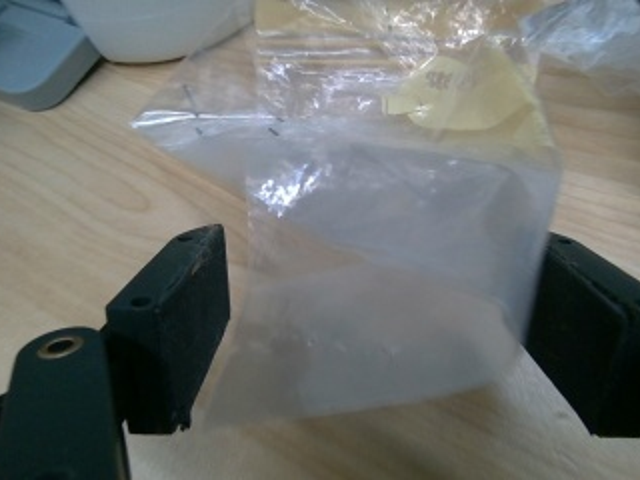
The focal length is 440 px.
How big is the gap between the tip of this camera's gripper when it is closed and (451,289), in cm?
2.6

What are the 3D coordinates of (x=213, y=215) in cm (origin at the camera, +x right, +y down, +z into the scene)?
(-3.5, -0.8, 14.4)

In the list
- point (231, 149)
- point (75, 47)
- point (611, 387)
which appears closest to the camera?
point (611, 387)

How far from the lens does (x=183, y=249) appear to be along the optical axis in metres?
0.084

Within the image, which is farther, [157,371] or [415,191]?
[415,191]

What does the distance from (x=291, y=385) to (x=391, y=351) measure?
0.023 m

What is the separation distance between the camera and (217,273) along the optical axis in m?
0.091

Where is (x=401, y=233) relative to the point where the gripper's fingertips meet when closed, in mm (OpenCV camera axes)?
(7, -8, -13)

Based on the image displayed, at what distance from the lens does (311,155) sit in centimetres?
11.6

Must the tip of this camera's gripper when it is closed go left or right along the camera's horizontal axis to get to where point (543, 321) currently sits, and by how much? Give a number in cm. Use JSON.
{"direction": "right", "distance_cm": 3.2}

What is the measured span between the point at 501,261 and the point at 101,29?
0.167 meters

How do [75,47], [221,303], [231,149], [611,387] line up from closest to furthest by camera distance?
[611,387], [221,303], [231,149], [75,47]

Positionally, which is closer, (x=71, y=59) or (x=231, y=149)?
(x=231, y=149)

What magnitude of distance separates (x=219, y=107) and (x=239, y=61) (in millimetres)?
29

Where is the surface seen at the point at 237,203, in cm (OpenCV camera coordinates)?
(-2.7, -1.2, 14.3)

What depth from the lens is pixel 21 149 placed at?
167 mm

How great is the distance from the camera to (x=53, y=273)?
0.452 feet

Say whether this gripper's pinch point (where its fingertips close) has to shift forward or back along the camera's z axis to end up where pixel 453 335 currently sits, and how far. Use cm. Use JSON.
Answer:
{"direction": "back", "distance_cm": 2.1}

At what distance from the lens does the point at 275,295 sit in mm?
108

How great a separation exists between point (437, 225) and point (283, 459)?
0.068 m

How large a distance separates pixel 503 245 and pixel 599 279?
0.071 ft

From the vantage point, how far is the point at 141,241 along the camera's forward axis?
5.56 inches

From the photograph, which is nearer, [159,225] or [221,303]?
[221,303]

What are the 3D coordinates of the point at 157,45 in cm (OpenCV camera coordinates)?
(-6.5, -7.8, 17.4)

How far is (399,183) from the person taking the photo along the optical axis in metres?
0.106

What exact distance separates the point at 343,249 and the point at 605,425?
0.200 feet

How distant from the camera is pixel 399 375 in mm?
92
